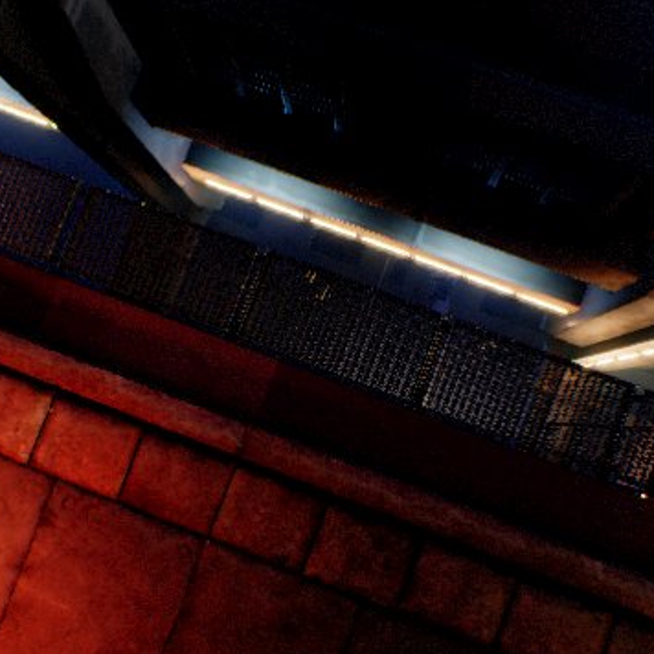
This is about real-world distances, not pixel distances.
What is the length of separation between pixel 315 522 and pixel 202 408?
1.92 meters

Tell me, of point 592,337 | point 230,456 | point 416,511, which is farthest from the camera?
point 592,337

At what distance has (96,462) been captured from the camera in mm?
7222

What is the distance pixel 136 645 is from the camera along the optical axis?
6889mm

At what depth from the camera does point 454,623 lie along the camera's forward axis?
657 centimetres

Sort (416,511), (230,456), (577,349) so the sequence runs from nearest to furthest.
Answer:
(416,511)
(230,456)
(577,349)

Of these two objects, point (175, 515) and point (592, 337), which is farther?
point (592, 337)

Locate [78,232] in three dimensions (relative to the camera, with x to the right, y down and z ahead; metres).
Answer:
(-3.21, -1.17, 7.96)

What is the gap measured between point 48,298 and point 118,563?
3.46 meters

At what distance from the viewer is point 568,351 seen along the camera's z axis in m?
28.0

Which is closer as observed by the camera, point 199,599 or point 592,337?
point 199,599

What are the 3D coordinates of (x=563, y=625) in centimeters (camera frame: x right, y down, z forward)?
(277, 352, 647)

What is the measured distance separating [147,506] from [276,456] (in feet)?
5.64

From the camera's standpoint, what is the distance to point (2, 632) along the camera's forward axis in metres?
7.07

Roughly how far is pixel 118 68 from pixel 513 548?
18951 mm

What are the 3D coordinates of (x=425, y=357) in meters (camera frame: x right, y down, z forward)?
(1.25, 0.43, 7.35)

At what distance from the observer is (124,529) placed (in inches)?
280

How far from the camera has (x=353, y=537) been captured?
22.4 feet

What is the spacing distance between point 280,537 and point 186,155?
22.1 meters

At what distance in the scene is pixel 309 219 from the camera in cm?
2674

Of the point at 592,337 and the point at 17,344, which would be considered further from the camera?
the point at 592,337

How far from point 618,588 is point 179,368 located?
5.86m

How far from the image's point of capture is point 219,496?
23.1 feet
